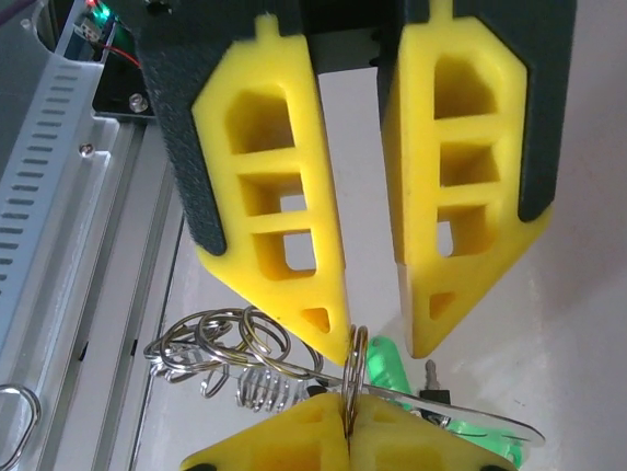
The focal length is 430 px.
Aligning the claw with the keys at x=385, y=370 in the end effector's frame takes 0.9 inches to the right and 3.8 inches down.
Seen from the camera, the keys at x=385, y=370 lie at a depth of 9.9 inches.
